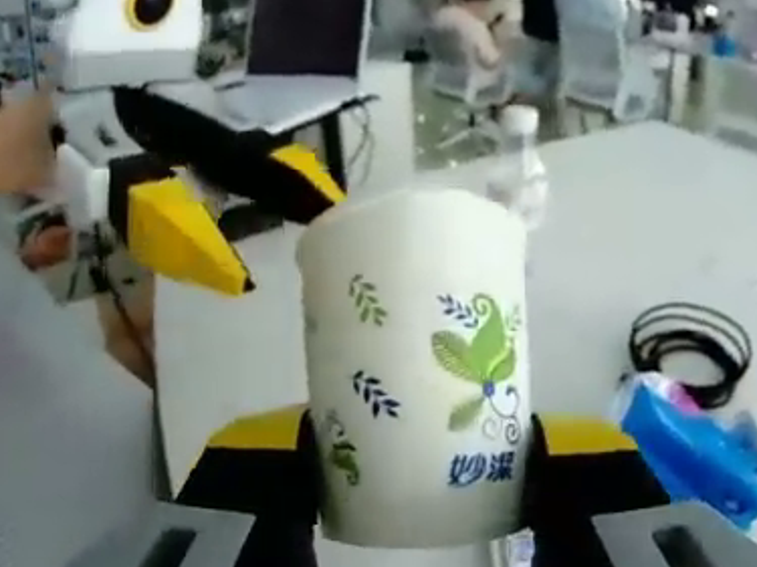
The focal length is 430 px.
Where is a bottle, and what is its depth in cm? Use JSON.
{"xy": [517, 182], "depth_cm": 38.5}
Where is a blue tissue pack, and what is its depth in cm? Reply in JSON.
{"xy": [715, 465], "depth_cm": 17.5}
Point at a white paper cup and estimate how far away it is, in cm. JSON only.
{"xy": [414, 273], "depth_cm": 9.0}
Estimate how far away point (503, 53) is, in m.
2.650
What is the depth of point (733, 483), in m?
0.161
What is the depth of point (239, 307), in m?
0.416
